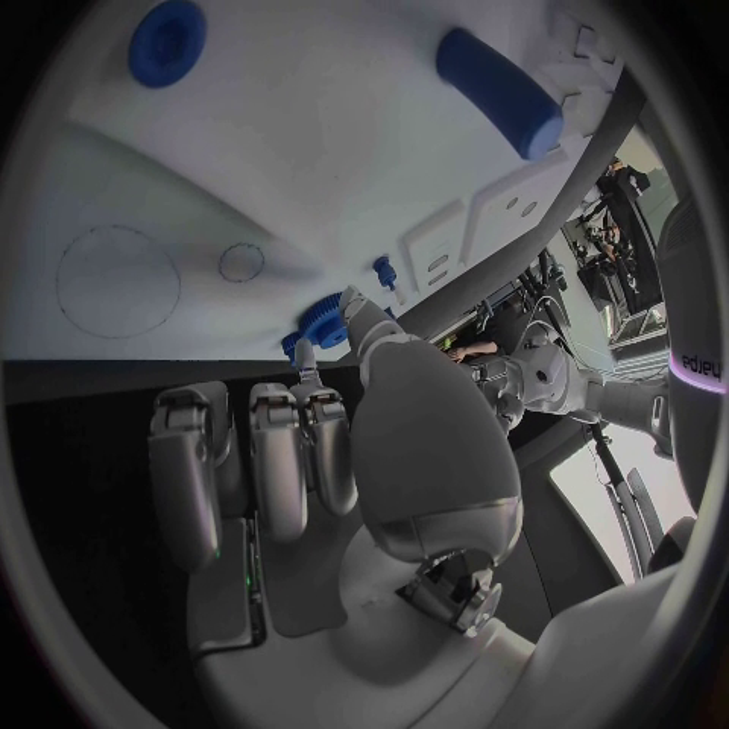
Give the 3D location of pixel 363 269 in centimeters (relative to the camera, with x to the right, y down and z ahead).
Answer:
(0.4, -5.9, 15.1)

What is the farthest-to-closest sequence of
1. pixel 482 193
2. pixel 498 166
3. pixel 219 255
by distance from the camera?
pixel 482 193, pixel 498 166, pixel 219 255

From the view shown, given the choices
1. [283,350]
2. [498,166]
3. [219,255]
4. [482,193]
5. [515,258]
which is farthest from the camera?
[515,258]

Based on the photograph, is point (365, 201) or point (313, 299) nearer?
point (365, 201)

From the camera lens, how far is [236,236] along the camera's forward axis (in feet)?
0.24

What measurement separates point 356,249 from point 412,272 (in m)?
0.09

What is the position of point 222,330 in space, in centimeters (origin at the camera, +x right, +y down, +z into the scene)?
(-9.3, -1.9, 12.0)

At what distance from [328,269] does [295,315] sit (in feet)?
0.15

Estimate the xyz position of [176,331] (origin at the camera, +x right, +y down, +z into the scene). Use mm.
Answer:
(-109, -16, 93)

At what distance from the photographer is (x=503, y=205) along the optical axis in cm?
13.1

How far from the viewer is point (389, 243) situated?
0.14 m

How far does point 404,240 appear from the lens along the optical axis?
13.8 centimetres

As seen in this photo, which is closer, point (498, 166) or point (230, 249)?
point (230, 249)

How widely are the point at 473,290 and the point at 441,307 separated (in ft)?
0.33

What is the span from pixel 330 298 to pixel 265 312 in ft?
0.17

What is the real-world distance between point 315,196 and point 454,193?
0.10m

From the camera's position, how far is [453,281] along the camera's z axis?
0.30 m

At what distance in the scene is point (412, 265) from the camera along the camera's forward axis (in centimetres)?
16.8

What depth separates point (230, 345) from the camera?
140mm

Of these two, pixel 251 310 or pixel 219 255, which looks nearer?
pixel 219 255

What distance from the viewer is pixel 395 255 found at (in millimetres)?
154

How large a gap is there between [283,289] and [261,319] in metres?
0.03

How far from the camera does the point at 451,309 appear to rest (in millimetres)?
482
